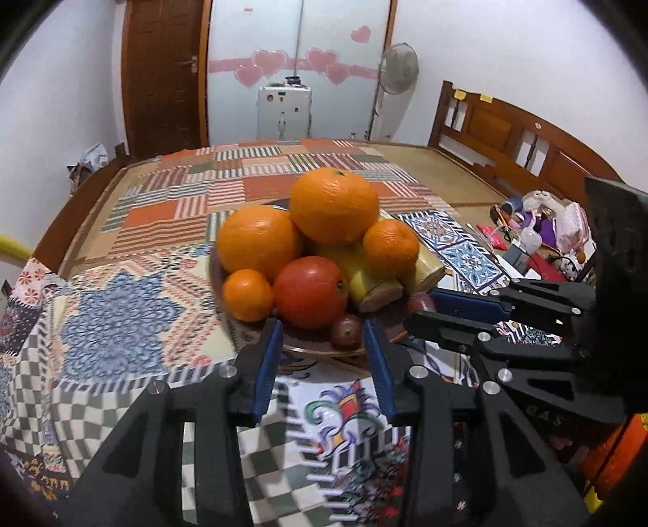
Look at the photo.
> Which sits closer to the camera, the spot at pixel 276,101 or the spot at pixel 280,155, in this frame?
spot at pixel 280,155
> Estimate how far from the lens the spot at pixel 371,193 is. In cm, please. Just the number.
16.3
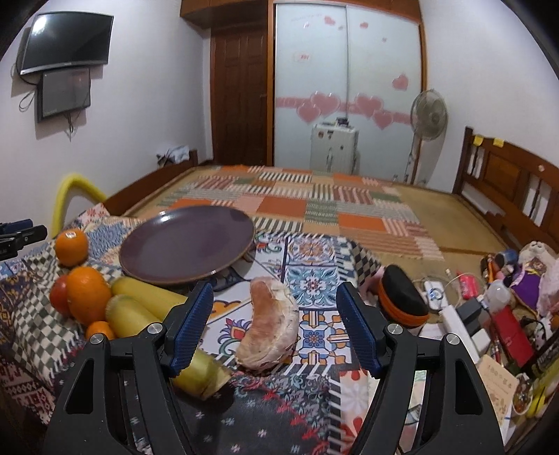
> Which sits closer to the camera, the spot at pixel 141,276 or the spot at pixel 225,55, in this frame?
spot at pixel 141,276
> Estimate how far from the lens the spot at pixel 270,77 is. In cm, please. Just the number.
164.2
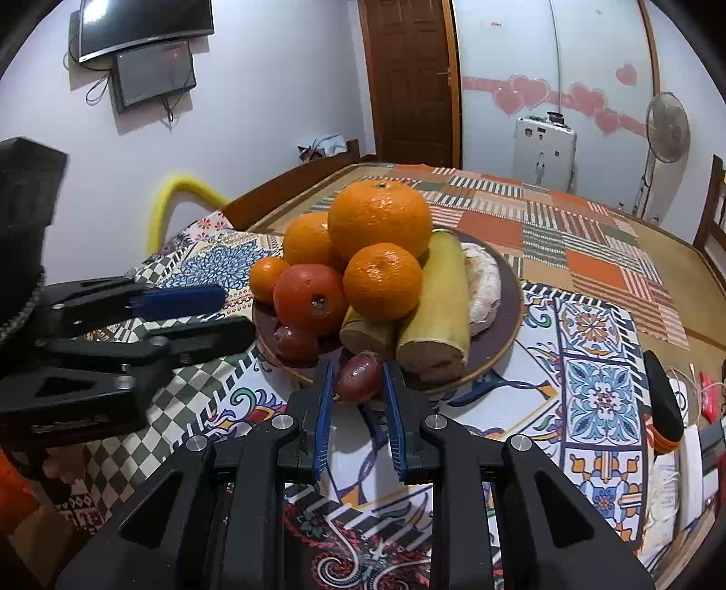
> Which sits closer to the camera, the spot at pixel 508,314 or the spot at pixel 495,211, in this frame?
spot at pixel 508,314
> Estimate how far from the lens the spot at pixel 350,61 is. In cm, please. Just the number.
189.5
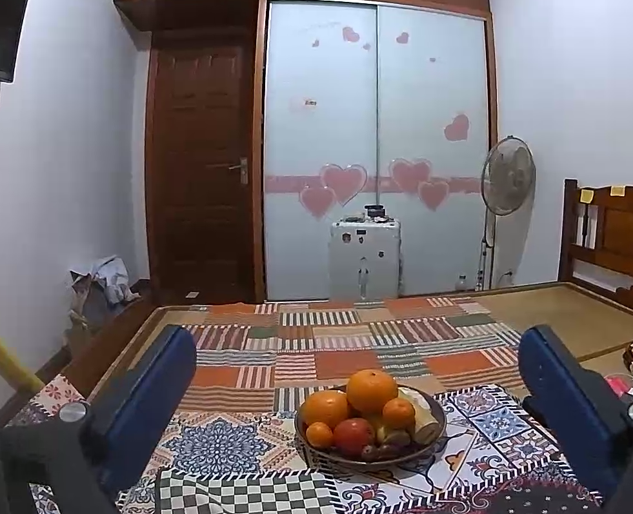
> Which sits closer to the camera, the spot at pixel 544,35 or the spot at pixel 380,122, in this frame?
spot at pixel 544,35
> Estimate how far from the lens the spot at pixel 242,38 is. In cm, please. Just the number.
265.8
